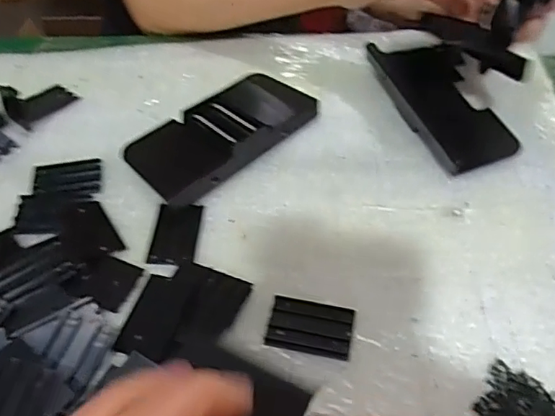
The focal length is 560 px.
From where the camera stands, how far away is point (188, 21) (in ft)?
1.819

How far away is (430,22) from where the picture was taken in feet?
1.602

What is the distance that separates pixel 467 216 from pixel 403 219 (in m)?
0.048

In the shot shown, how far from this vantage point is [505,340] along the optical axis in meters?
0.354

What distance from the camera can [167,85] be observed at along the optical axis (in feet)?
1.728

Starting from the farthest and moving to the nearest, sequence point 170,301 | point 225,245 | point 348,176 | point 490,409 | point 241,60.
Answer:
point 241,60, point 348,176, point 225,245, point 170,301, point 490,409

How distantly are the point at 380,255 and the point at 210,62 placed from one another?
0.938 ft

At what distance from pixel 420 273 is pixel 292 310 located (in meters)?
0.093

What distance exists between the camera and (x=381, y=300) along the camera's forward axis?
1.222 ft

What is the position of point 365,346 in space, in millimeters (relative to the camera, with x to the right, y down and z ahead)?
(55, 88, 352)

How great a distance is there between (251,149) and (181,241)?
0.310 feet

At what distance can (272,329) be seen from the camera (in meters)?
0.357

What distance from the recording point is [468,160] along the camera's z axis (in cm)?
45.1

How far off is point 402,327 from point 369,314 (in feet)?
0.074

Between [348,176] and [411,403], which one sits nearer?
[411,403]

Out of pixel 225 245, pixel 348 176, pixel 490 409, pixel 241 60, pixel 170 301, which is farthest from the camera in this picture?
pixel 241 60

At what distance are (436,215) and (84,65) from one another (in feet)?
1.193

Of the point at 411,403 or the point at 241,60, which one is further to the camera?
the point at 241,60

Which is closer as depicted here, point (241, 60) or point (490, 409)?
point (490, 409)

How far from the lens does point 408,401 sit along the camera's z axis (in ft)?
1.087

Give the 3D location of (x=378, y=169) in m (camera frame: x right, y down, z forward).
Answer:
(0.082, -0.031, 0.452)

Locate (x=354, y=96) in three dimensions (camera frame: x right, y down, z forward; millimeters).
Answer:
(71, -102, 509)

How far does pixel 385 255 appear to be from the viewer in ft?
1.295
